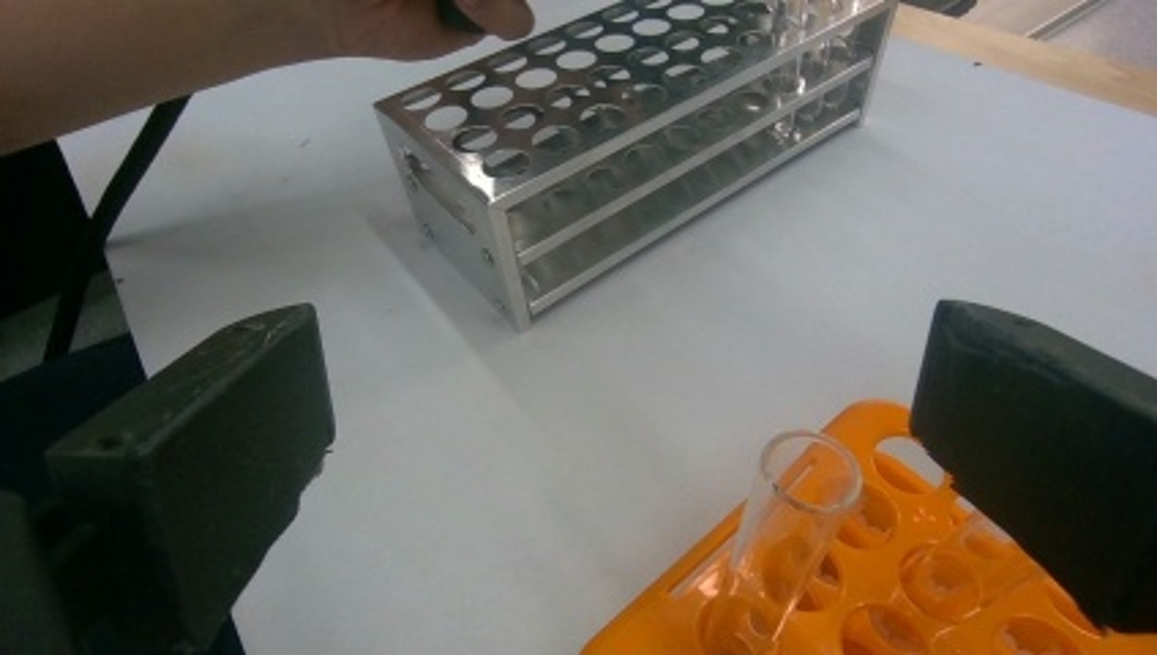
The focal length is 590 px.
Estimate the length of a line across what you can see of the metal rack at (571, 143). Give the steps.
Actual span ≈ 25.9 cm
Edge pixels: (424, 226), (888, 27)
Apparent span = √((888 − 424)² + (226 − 27)²) = 505 px
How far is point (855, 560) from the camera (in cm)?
14.3
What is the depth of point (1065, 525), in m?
0.07
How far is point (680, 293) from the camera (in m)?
0.27
